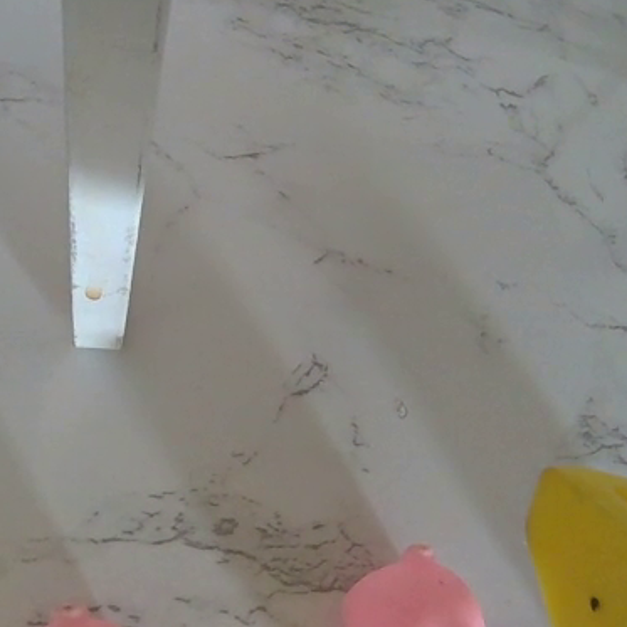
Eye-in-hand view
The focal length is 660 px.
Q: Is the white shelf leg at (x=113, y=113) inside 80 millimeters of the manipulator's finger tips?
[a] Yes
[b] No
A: [a] Yes
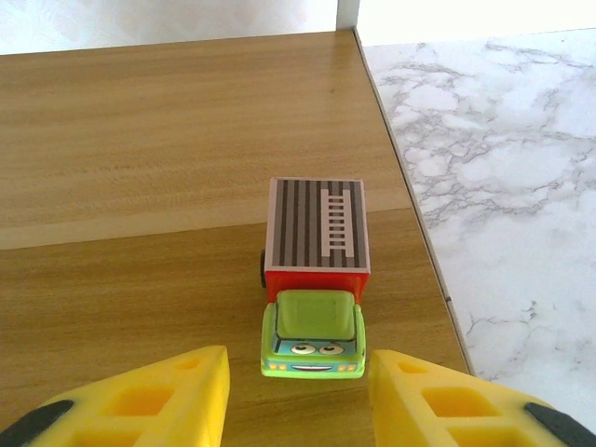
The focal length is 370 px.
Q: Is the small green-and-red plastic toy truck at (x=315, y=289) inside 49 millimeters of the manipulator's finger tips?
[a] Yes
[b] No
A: [a] Yes
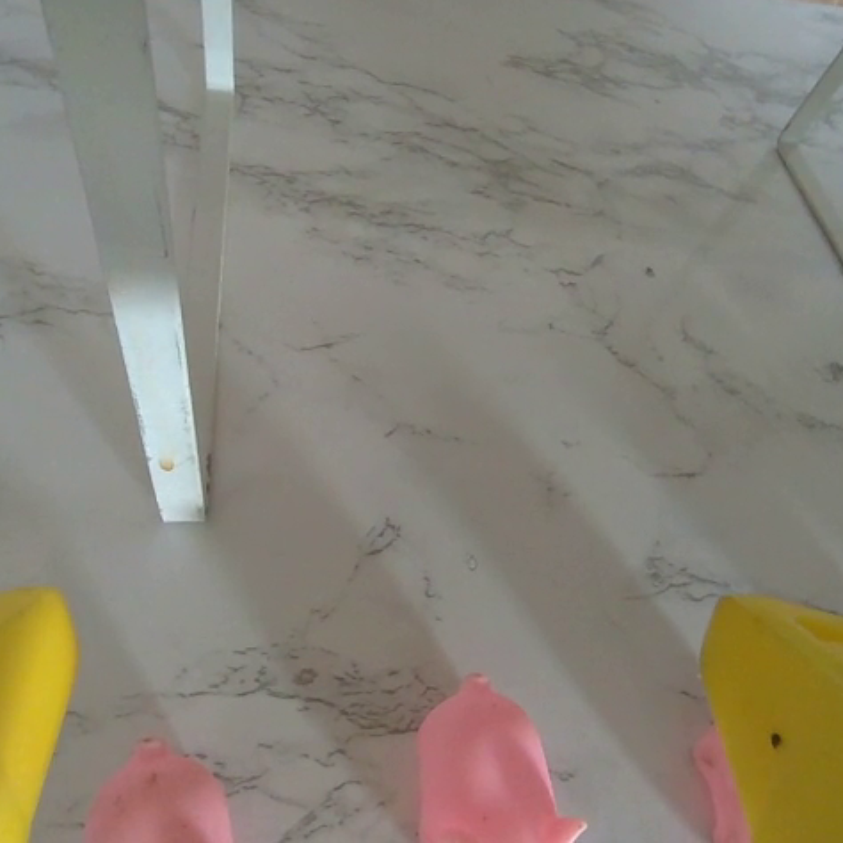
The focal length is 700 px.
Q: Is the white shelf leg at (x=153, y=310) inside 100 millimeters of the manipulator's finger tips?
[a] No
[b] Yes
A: [b] Yes
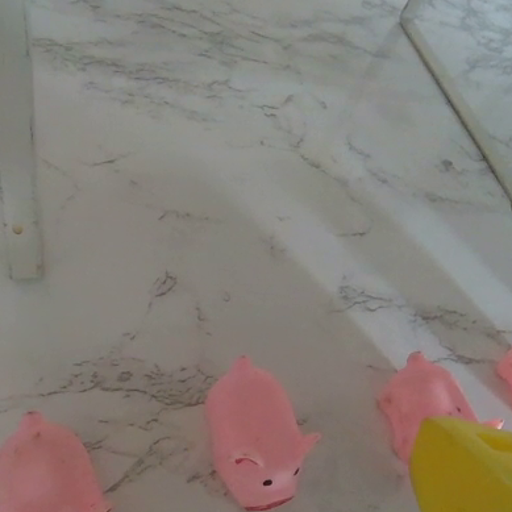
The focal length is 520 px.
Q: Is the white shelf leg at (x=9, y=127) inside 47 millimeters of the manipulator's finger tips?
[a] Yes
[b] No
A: [b] No
